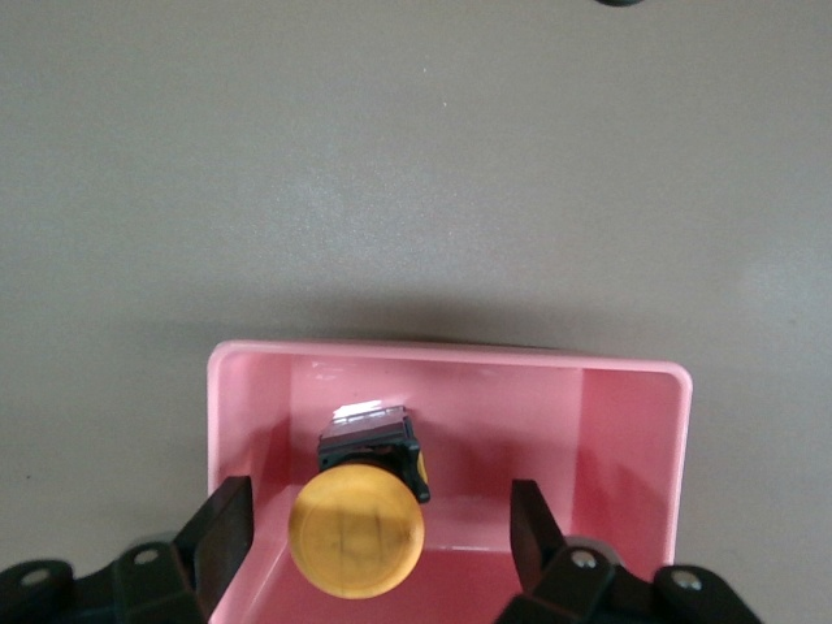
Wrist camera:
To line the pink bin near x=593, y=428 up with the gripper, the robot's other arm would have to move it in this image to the left.
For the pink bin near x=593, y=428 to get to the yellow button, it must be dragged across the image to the left.
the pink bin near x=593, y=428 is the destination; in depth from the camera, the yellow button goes farther
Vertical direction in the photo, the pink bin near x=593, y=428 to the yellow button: down.
